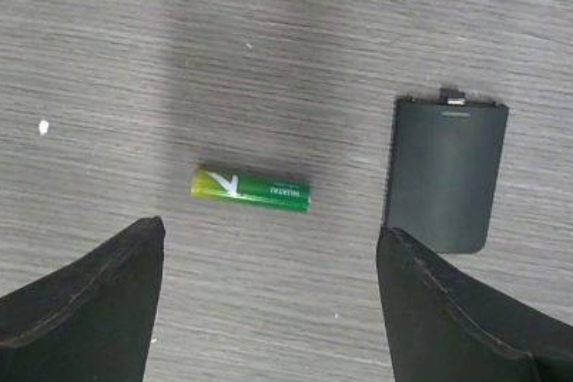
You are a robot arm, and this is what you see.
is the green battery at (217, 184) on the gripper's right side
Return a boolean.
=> False
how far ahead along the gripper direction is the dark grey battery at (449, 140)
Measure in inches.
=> Around 2.0 in
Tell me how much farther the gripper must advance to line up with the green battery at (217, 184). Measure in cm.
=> Around 4.1 cm
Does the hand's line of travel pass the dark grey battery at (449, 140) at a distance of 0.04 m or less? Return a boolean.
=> False
